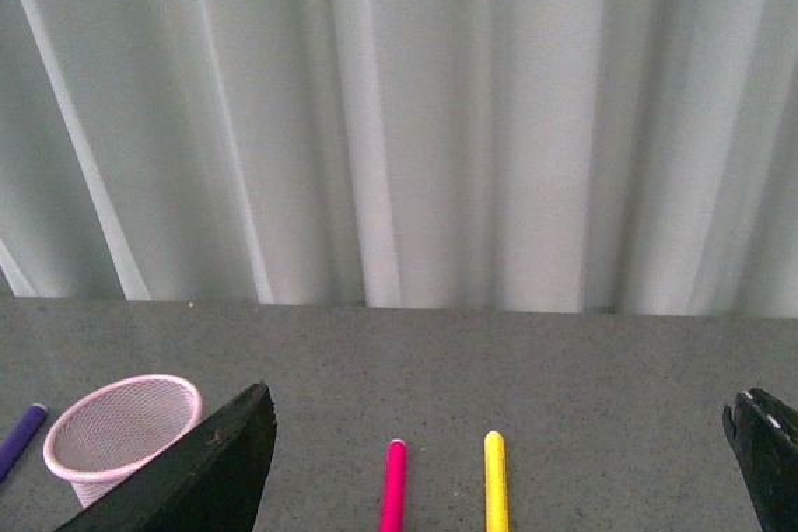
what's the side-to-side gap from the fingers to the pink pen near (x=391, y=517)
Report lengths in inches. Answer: About 1.9 inches left.
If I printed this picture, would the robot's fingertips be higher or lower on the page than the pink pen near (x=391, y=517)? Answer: The robot's fingertips are higher in the picture.
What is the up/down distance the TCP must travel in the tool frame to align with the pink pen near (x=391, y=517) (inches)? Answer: Looks like 10.6 inches down.
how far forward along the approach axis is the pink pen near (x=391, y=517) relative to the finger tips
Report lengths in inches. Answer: Something like 6.9 inches.
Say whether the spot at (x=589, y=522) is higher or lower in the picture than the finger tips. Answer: In the picture, the spot at (x=589, y=522) appears lower than the finger tips.
